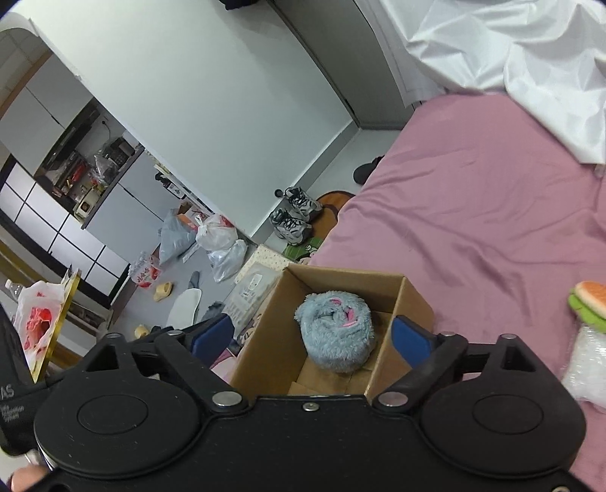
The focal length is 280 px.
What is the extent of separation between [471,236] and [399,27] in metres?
0.475

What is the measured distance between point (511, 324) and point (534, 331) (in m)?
0.027

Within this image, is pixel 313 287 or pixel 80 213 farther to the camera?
pixel 80 213

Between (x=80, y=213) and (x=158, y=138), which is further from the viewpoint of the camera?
(x=80, y=213)

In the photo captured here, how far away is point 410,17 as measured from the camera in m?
0.434

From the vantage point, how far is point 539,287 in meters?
0.214

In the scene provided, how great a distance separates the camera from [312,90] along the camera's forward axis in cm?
134.6

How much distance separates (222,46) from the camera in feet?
3.340

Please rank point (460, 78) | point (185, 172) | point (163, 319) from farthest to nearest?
point (163, 319), point (185, 172), point (460, 78)

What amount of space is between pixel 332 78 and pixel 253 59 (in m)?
0.458

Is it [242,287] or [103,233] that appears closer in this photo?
[242,287]

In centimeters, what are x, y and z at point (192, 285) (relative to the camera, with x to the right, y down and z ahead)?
(-70.2, 21.3, 157.9)

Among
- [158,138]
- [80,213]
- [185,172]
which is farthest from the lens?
[80,213]

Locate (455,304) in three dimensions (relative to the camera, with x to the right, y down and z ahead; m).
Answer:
(0.155, 0.059, 0.271)

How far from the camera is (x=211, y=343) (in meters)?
0.108

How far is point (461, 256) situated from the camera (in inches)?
11.48

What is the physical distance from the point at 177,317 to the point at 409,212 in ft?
4.954

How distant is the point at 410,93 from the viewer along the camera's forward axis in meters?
0.678

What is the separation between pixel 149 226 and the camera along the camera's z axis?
2135mm

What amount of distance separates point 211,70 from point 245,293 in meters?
1.020

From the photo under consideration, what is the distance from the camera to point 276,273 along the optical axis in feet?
3.756

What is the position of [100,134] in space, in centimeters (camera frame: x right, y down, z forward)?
(-199.1, -109.0, 196.6)

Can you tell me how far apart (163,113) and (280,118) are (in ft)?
1.904
